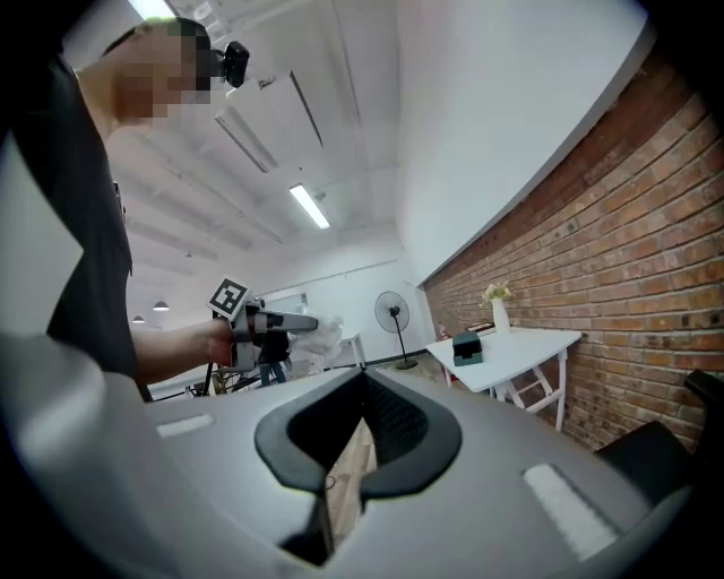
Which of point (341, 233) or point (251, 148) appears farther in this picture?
point (341, 233)

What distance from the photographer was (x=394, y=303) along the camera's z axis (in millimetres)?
3466

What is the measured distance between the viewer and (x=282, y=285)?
4098 millimetres

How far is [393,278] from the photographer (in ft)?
12.131

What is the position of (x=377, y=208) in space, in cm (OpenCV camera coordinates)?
(26.4, -162.0, 336.9)

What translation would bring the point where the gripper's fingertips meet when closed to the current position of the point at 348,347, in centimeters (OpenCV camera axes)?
(-31.7, 122.7, 332.1)

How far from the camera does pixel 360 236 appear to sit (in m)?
3.935

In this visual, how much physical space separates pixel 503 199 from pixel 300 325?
1.011m

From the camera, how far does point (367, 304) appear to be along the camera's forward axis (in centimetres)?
371.1

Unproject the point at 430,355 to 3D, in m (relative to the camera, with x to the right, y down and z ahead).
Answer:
(1.305, 1.376, 3.127)

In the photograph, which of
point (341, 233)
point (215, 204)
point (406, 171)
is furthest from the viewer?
point (341, 233)

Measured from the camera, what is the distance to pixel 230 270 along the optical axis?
4.432 m

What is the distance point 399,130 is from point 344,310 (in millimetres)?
3362

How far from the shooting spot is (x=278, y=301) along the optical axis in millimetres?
4065

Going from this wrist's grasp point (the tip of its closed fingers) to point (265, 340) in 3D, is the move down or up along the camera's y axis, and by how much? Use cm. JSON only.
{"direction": "down", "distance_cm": 4.9}

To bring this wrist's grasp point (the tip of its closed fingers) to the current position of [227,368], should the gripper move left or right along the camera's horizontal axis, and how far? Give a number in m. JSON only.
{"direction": "left", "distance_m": 0.223}

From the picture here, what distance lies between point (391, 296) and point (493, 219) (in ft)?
9.018

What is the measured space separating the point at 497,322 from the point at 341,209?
10.585 ft

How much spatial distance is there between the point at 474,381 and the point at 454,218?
118.3cm

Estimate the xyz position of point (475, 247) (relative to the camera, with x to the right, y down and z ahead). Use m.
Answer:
(0.919, -0.325, 1.252)

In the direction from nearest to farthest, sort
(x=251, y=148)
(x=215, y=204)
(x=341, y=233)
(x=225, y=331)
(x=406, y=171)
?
(x=225, y=331) → (x=251, y=148) → (x=406, y=171) → (x=215, y=204) → (x=341, y=233)

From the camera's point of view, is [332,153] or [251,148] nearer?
[251,148]

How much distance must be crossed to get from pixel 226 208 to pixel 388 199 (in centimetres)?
306.0

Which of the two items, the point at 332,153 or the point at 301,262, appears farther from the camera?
the point at 301,262

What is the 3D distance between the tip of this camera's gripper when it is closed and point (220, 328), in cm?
25.9

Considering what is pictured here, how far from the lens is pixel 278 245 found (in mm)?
4242

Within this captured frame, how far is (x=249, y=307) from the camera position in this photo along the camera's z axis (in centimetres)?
25.6
